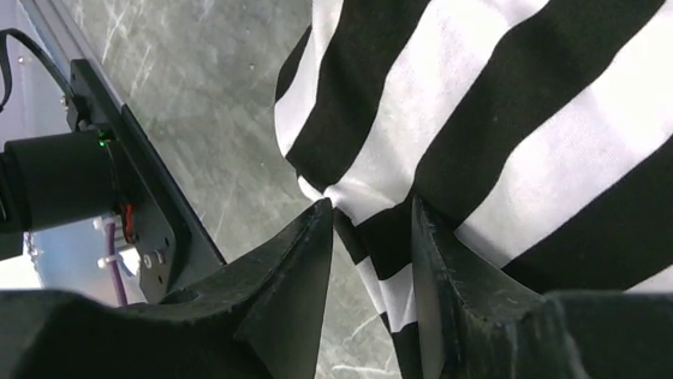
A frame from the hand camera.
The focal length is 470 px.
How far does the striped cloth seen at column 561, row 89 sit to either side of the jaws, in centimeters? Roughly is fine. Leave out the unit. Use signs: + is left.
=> -5
